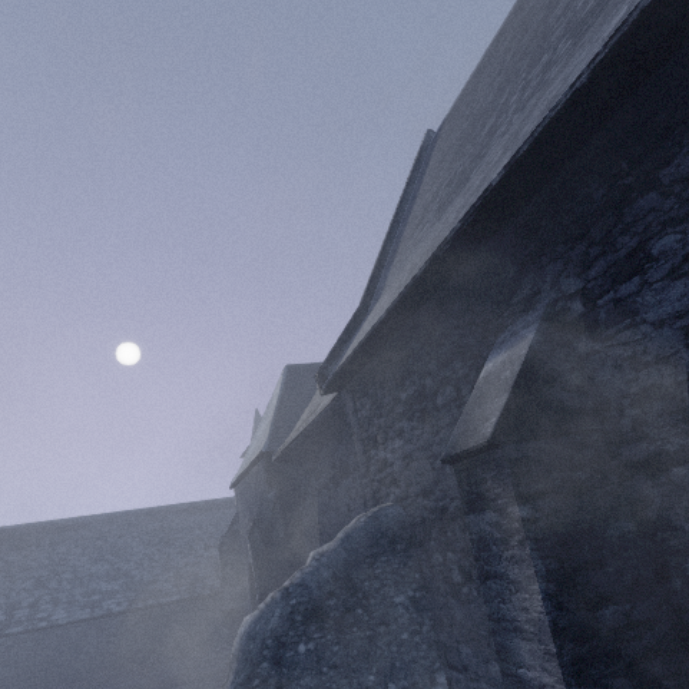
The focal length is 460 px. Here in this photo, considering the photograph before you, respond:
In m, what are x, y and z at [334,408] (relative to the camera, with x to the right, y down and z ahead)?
(-0.27, 1.53, 10.51)

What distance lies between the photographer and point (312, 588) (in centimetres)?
565

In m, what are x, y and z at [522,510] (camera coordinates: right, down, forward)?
(1.21, 1.16, 3.18)

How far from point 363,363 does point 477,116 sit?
443 centimetres

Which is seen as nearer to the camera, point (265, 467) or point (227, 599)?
point (265, 467)

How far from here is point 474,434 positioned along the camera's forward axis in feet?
11.8

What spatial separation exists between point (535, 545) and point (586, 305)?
1927 millimetres

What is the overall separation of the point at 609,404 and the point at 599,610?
4.85ft

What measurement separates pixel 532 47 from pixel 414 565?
710 centimetres

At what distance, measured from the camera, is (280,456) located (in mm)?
13887

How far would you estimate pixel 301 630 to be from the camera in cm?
537

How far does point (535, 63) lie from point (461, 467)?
519 cm

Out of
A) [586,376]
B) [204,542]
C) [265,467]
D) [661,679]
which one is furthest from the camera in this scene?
[204,542]

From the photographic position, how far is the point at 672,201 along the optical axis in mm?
3315

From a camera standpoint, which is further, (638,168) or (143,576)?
(143,576)

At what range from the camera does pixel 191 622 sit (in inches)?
947

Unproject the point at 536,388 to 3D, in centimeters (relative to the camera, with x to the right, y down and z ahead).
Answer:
(147, 36, 368)

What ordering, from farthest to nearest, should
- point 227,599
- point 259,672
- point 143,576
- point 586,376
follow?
point 143,576, point 227,599, point 259,672, point 586,376

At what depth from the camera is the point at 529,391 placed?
3638mm

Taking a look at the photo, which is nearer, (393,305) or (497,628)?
(497,628)

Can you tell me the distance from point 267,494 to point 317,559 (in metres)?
9.16

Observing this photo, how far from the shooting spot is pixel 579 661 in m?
2.86

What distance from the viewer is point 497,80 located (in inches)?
309
